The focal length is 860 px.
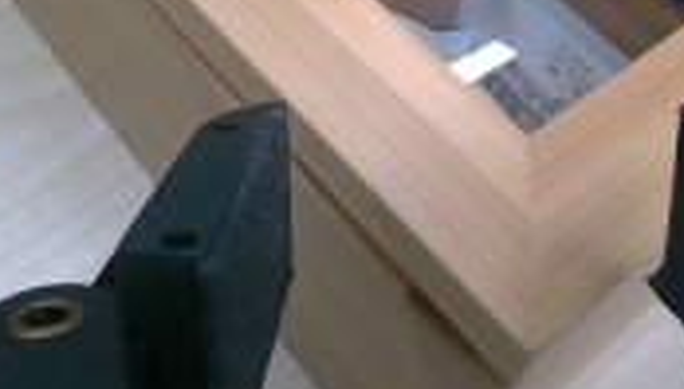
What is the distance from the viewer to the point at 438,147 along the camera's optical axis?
12.1 cm

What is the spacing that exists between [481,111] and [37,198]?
133 mm

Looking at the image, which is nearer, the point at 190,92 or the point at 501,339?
the point at 501,339

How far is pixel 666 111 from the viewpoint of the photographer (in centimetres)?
12.4

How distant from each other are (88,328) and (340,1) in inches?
3.14

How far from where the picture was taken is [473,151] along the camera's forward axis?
0.121 meters

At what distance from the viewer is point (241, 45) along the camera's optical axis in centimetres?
13.0

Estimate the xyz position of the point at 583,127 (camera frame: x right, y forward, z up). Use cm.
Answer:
(3.6, 12.3, 1.0)

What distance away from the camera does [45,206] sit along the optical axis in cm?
21.5

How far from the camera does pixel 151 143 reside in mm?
202

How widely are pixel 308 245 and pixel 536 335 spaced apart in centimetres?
5.2

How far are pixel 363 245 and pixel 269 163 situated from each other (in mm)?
40

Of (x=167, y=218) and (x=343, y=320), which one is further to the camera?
(x=343, y=320)

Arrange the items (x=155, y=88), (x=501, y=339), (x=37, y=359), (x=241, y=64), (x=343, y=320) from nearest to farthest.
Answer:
(x=37, y=359) → (x=501, y=339) → (x=241, y=64) → (x=343, y=320) → (x=155, y=88)

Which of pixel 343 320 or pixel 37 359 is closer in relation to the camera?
pixel 37 359

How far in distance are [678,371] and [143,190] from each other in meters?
0.138

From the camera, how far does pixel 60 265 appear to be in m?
0.207

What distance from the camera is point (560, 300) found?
11.0cm

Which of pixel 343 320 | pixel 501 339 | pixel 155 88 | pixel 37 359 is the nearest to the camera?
pixel 37 359

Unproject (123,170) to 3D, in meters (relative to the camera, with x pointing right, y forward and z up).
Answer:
(-0.055, 0.221, 0.006)

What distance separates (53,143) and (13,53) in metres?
0.034

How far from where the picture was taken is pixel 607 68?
17.5 centimetres

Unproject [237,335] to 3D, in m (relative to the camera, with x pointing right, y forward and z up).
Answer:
(-0.009, 0.080, -0.013)
